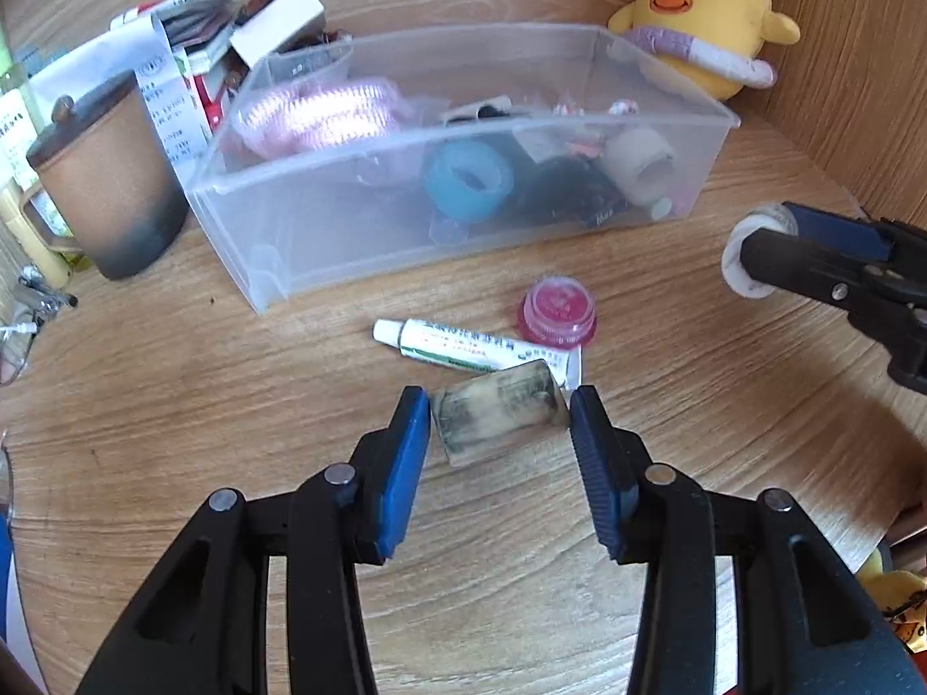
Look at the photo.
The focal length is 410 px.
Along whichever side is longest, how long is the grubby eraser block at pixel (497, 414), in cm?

Roughly 3.9 centimeters at its longest.

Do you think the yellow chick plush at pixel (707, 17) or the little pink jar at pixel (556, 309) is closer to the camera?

The little pink jar is in front.

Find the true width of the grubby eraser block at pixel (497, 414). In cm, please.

Looks like 2.3 centimeters.

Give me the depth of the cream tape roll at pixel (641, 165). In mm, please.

It's roughly 184 millimeters from the lens.

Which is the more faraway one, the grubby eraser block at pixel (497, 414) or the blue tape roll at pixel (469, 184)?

My answer is the blue tape roll.

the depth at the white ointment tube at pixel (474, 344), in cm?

Estimated at 15.0 centimeters.

